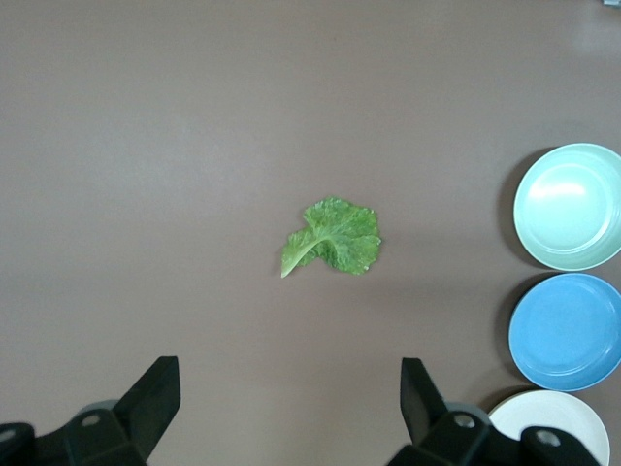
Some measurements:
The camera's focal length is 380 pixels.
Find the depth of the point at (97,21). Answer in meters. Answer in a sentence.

From the lens, the point at (97,21) is about 0.566 m away.

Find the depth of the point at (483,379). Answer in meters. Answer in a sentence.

From the lens, the point at (483,379) is about 0.632 m away.

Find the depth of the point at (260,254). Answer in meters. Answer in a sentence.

From the lens, the point at (260,254) is about 0.607 m away.

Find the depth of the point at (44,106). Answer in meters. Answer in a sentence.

From the lens, the point at (44,106) is about 0.578 m away.

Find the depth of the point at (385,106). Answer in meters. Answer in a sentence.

From the lens, the point at (385,106) is about 0.586 m away.

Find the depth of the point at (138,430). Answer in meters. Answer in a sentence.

From the lens, the point at (138,430) is about 0.117 m away.

